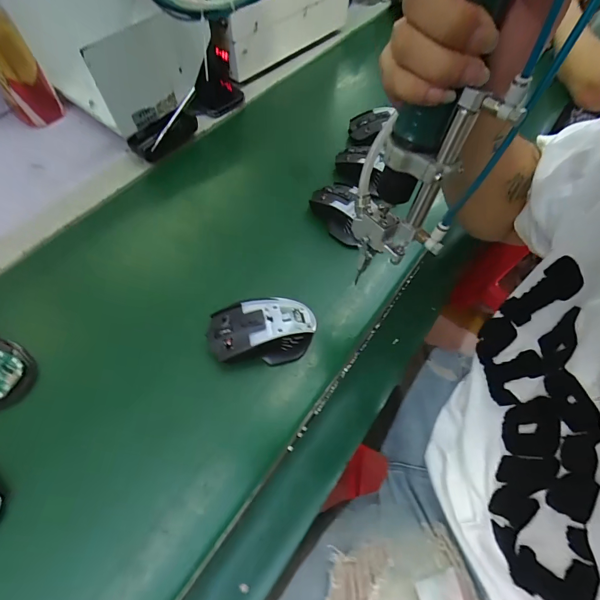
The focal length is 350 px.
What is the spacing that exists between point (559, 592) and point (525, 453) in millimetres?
121

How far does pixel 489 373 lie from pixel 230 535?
0.306 meters

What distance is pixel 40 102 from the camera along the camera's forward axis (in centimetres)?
53.3

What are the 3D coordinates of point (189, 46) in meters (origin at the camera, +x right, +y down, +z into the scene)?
(-0.146, -0.334, 0.457)

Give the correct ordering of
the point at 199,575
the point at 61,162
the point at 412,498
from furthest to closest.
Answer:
the point at 61,162 → the point at 412,498 → the point at 199,575

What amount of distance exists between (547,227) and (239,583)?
403mm

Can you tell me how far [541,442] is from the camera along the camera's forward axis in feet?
1.007

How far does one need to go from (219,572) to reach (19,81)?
0.672 metres

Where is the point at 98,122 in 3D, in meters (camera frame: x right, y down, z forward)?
(-0.320, -0.281, 0.549)

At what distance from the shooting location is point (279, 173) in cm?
73.8

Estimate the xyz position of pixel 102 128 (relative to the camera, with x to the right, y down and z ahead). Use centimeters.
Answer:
(-31.2, -27.2, 54.8)

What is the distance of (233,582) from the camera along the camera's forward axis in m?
0.277

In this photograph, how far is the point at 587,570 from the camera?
0.707 feet

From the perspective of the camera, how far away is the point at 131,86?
0.604 meters

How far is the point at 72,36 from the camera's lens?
2.083 feet

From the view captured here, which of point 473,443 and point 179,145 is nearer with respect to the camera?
point 473,443

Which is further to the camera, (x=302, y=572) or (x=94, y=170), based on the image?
(x=94, y=170)

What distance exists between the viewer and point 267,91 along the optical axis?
27.87 inches

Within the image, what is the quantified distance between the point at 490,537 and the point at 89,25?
949mm

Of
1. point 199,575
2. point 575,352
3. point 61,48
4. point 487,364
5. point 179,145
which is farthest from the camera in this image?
point 61,48

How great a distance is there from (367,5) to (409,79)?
2.901 ft

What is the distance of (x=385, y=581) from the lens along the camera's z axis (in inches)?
13.68

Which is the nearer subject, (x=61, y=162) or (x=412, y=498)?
(x=412, y=498)
